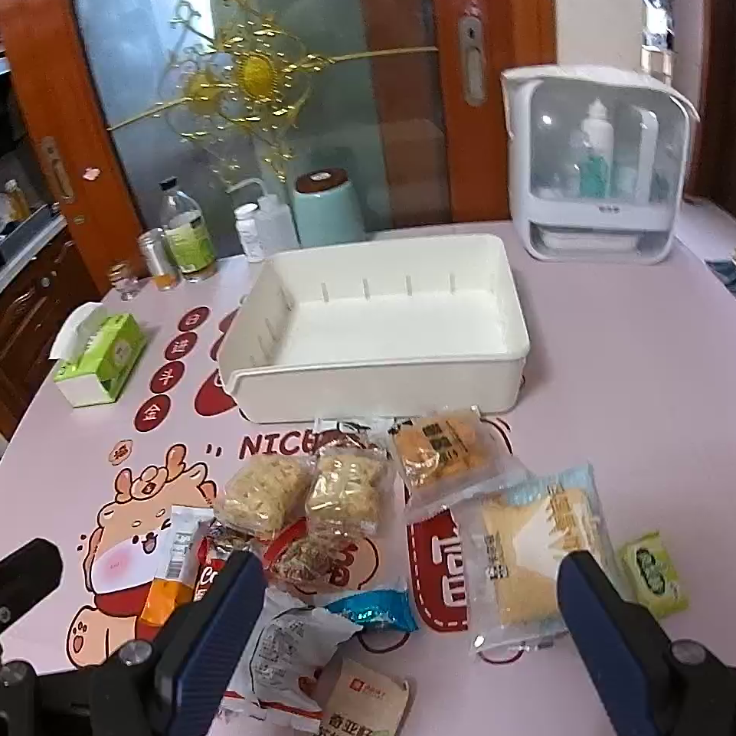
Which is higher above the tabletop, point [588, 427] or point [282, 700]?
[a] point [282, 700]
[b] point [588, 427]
a
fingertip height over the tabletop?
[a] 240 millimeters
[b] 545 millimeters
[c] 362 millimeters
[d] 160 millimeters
a
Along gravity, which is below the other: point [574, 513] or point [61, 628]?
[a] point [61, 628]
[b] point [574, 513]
a
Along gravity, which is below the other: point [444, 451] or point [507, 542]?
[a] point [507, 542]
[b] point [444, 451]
a
